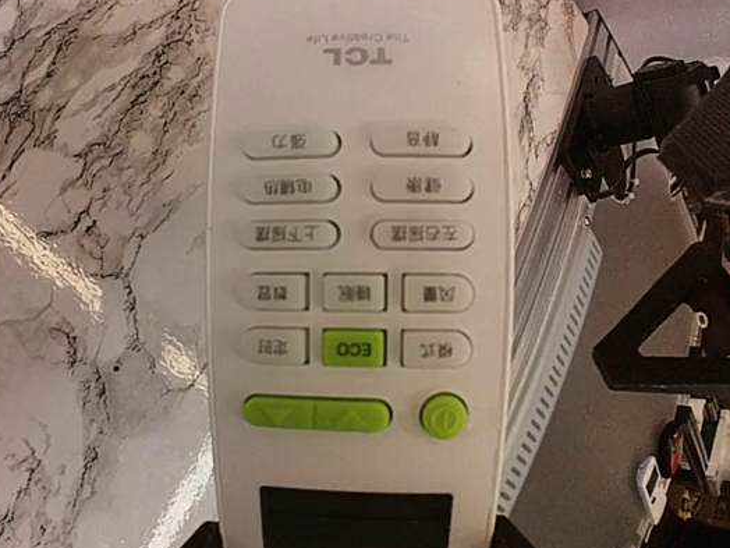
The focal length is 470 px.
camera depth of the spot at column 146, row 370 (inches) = 7.6
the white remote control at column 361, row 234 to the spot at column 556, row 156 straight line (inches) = 15.4
